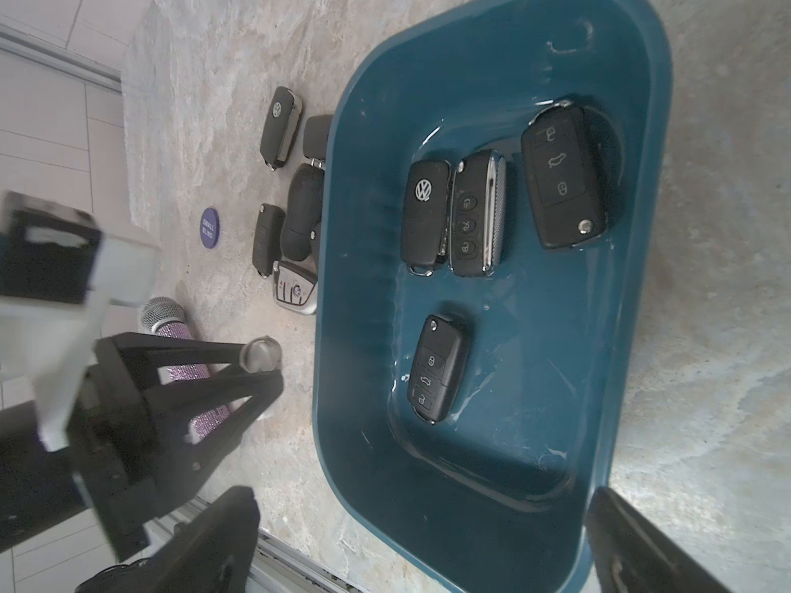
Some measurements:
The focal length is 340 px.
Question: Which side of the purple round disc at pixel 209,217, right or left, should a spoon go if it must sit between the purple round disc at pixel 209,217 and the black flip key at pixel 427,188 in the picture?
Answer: Right

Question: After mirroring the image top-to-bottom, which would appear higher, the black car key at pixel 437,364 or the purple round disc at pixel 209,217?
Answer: The black car key

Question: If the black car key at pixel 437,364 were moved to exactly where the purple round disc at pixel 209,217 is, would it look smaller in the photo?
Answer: Yes

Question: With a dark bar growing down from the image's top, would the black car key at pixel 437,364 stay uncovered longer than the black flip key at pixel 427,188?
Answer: Yes

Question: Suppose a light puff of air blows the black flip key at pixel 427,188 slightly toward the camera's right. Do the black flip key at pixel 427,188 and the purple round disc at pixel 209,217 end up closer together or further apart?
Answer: Further apart

